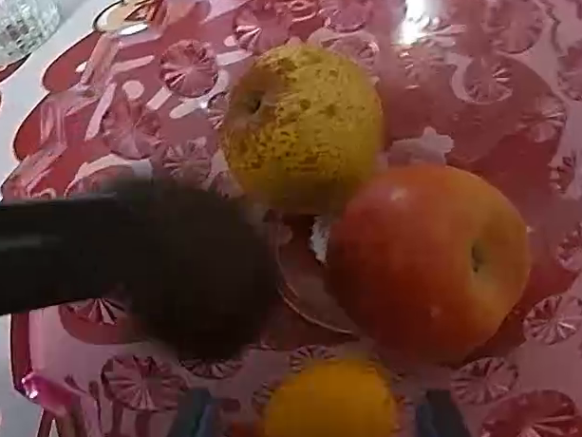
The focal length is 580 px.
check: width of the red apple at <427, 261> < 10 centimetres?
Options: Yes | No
Yes
